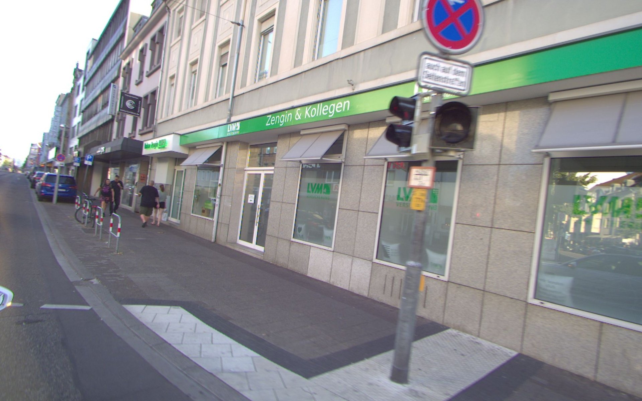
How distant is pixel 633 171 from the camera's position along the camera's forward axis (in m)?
7.22

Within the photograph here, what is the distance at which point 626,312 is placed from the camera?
3.60 m

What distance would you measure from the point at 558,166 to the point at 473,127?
2737 mm

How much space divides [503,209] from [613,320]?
166cm

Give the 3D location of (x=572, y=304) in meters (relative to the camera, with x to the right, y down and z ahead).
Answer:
(3.00, 1.10, 3.96)

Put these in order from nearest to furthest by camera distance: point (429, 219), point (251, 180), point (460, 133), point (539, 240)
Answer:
point (460, 133)
point (429, 219)
point (539, 240)
point (251, 180)

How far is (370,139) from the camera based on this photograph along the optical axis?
6443 millimetres

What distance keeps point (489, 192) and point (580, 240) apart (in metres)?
1.20

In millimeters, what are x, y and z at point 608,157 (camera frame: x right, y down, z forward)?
(3287, -571, 3791)

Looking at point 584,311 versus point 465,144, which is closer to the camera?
point 465,144

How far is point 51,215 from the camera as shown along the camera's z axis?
13.7m

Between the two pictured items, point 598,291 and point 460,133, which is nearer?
point 460,133

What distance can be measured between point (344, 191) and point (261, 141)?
164 inches

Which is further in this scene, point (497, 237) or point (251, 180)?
point (251, 180)

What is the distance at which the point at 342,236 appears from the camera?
677 cm

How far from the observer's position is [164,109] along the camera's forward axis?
16.9 meters

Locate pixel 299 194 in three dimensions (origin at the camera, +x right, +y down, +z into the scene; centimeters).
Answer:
(-54, -35, 791)

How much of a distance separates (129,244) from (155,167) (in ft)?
29.6

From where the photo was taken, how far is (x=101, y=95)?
109 feet

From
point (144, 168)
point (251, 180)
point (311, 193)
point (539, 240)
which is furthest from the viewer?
point (144, 168)

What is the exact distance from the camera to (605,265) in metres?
3.76

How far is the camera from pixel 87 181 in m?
35.3

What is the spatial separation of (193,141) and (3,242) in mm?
6297
